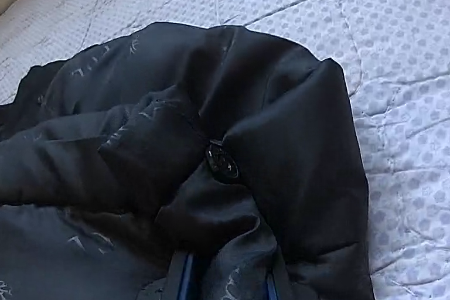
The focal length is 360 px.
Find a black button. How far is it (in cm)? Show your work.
Pixel: (224, 169)
Edge pixels: (208, 145), (233, 182)
Size in pixels = √((233 - 208)² + (182 - 145)²) = 45 px
Physical size ≈ 1.4 cm
Distance = focal length × physical size / size in pixels = 360 × 1.4 / 45 = 11.2 cm
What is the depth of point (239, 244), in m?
0.106
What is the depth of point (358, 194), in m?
0.106
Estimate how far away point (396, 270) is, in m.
0.104
